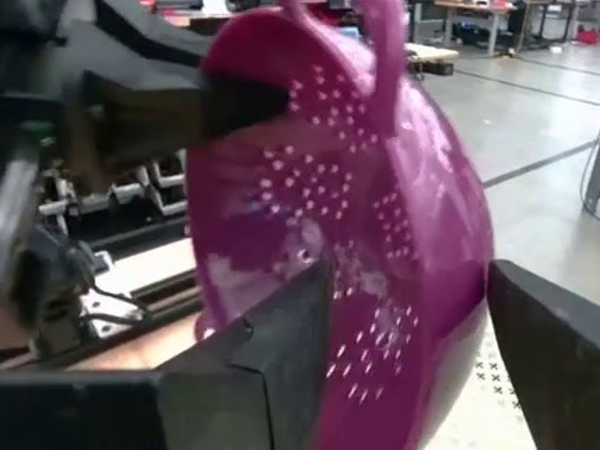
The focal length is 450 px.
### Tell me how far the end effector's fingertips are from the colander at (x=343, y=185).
0.081 m

